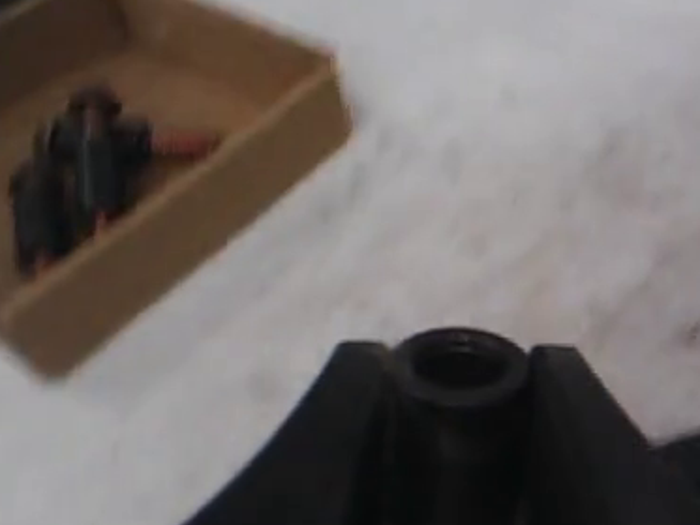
depth of the surface at [488, 259]
A: 12.7 inches B: 6.4 inches
Answer: A
depth of the surface at [241, 165]
A: 22.6 inches B: 13.2 inches
Answer: B
depth of the surface at [316, 295]
A: 6.2 inches B: 12.8 inches
Answer: B
depth of the surface at [145, 32]
A: 10.6 inches B: 28.6 inches C: 17.4 inches
Answer: C
depth of the surface at [179, 422]
A: 11.9 inches B: 5.8 inches C: 1.4 inches D: 2.8 inches
Answer: A
depth of the surface at [575, 336]
A: 6.9 inches B: 11.7 inches C: 33.2 inches D: 19.7 inches
Answer: B
